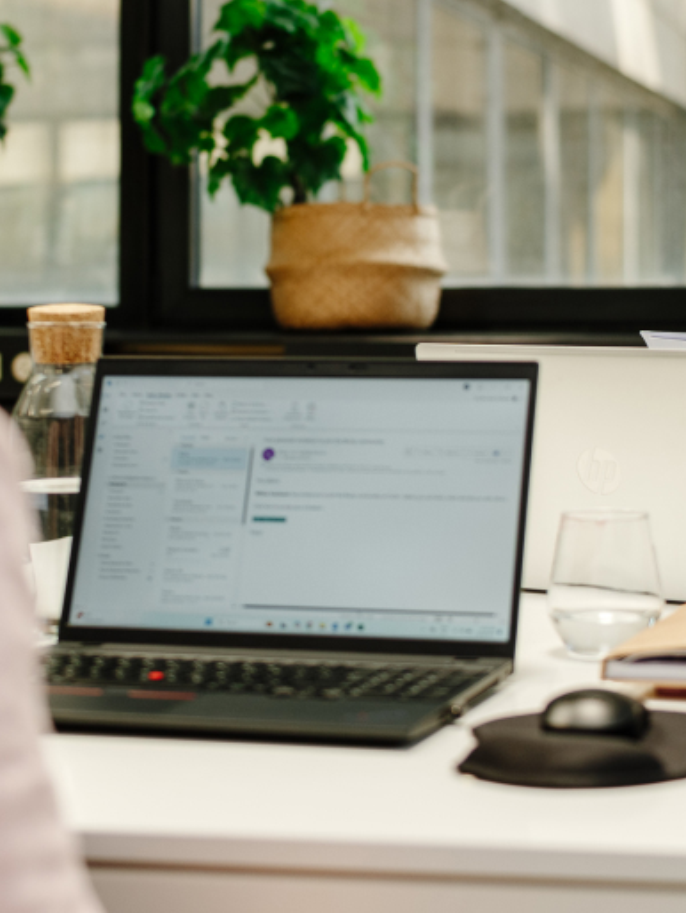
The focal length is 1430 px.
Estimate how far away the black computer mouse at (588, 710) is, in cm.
92.4
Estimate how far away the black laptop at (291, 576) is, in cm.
110.4
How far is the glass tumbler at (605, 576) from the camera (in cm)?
115.5
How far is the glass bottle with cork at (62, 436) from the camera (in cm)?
134.3
